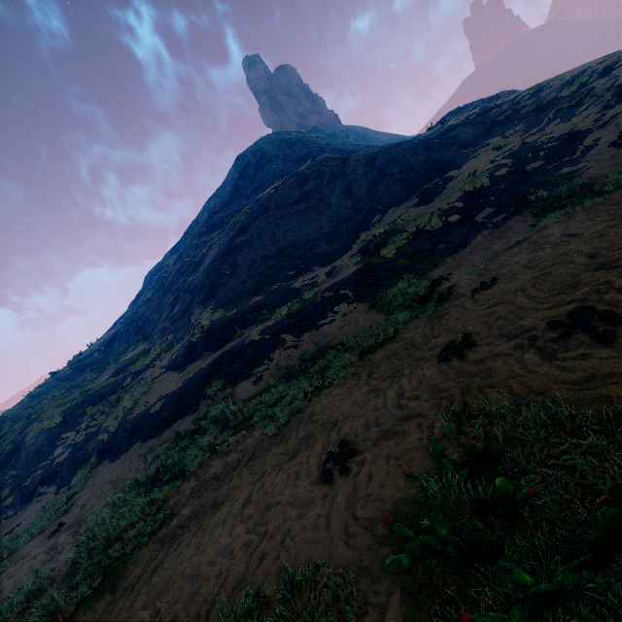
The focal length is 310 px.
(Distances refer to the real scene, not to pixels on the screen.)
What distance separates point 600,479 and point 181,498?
6511mm

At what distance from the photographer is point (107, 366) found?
2675cm

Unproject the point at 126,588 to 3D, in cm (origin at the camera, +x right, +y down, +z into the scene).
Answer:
(-252, 380, 426)

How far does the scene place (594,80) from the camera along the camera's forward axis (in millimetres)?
14516

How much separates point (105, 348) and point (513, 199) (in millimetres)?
33948

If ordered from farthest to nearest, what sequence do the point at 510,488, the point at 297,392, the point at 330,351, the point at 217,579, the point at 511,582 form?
the point at 330,351, the point at 297,392, the point at 217,579, the point at 510,488, the point at 511,582

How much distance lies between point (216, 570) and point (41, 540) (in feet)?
31.4

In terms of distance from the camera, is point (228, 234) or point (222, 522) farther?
point (228, 234)

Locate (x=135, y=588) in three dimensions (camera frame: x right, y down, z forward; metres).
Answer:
(-2.32, 3.67, 4.11)

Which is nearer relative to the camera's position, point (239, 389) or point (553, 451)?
point (553, 451)

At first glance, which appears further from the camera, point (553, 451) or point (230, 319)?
point (230, 319)

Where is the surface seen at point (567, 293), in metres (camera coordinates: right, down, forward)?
(3.87, -0.26, 4.70)

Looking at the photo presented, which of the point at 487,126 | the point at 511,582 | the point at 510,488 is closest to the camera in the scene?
the point at 511,582

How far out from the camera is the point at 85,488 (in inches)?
457

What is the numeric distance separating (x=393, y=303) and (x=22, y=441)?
22628 millimetres

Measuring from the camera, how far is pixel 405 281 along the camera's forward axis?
1112 centimetres

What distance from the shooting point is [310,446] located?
4941 millimetres

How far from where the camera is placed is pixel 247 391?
34.7 feet

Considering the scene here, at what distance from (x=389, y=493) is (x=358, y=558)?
66 centimetres

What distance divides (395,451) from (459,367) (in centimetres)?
169

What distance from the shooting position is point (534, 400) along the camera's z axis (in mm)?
3064

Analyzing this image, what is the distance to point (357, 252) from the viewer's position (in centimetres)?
1473

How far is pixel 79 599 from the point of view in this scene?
15.3 ft
